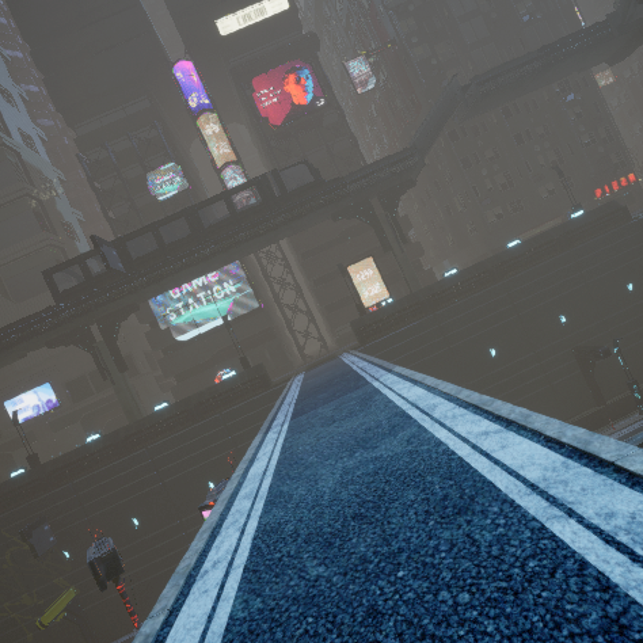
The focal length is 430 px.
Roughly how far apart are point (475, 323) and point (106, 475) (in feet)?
98.6

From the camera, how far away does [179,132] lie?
56.8m

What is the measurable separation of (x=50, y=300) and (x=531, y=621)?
5502 centimetres

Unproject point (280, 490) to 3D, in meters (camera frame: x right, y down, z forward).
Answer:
(-0.66, 2.74, 6.98)

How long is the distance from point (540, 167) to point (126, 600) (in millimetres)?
48690

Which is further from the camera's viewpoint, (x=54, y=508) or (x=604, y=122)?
(x=604, y=122)

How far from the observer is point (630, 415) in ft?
96.3

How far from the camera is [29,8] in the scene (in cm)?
4468

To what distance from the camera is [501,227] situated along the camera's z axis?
43558 mm

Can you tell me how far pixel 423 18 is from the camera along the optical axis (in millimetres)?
45822

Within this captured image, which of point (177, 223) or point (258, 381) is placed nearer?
point (258, 381)

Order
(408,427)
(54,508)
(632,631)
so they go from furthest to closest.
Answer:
(54,508)
(408,427)
(632,631)

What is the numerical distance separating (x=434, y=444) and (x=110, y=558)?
20.0m

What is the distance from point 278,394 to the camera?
32878 millimetres

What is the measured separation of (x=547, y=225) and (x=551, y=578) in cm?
4908

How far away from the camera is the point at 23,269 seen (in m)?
48.8

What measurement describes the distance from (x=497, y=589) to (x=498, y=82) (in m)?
40.5

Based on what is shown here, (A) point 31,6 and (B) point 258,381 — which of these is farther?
(A) point 31,6

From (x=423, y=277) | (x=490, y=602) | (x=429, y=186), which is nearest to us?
(x=490, y=602)

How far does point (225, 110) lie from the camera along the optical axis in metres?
58.3

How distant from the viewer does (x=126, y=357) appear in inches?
1893

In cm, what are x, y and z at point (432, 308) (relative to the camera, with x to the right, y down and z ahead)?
(870, -96, 3370)

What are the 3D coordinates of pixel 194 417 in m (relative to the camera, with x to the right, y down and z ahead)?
(-9.60, 7.33, 33.24)
